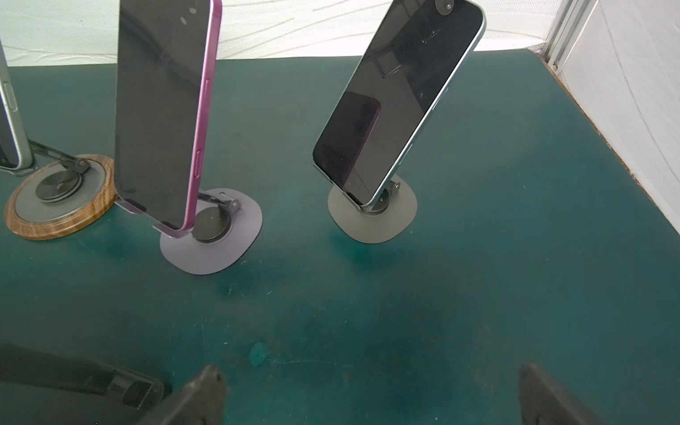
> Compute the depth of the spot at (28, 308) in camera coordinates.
10.3 inches
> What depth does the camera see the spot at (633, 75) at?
13.5 inches
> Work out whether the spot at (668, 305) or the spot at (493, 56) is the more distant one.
the spot at (493, 56)
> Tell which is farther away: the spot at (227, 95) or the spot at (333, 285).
the spot at (227, 95)
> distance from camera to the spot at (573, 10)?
16.3 inches
